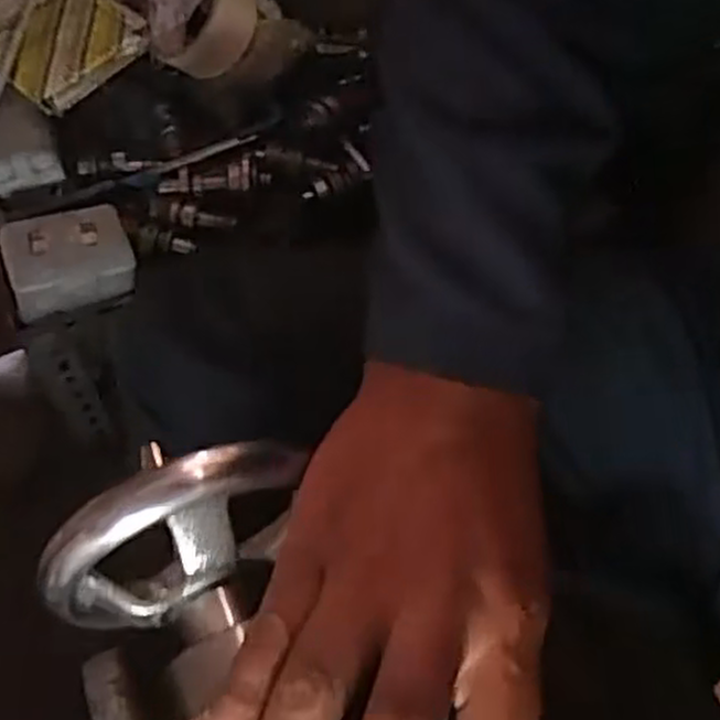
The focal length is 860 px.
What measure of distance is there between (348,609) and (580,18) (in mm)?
222

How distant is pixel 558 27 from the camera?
1.020 feet

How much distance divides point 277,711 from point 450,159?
19.1 centimetres

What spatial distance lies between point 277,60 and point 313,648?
572 millimetres

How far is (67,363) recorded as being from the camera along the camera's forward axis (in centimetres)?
67.1

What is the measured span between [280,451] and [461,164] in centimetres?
12.1

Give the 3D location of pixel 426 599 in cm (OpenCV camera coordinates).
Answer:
(1.8, 6.7, 24.9)

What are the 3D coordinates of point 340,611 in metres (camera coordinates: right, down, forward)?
(-0.006, 0.070, 0.247)

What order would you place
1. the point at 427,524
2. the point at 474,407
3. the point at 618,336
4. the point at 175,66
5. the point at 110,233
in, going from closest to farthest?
the point at 427,524 → the point at 474,407 → the point at 618,336 → the point at 110,233 → the point at 175,66

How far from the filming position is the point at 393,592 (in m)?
0.250

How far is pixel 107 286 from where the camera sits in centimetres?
62.3

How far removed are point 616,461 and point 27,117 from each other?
0.509 metres

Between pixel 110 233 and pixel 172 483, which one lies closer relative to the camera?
pixel 172 483

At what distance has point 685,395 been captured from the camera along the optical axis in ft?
1.520

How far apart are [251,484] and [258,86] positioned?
0.512m

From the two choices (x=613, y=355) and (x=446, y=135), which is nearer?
(x=446, y=135)

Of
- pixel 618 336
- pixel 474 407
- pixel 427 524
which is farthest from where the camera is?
pixel 618 336

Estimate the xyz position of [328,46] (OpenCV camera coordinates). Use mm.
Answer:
(-30, -295, 791)

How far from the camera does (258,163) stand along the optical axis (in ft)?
2.316

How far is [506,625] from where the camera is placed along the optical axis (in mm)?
256

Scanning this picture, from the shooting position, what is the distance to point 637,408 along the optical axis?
471mm

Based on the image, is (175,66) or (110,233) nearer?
(110,233)

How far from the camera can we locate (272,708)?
23.4 cm
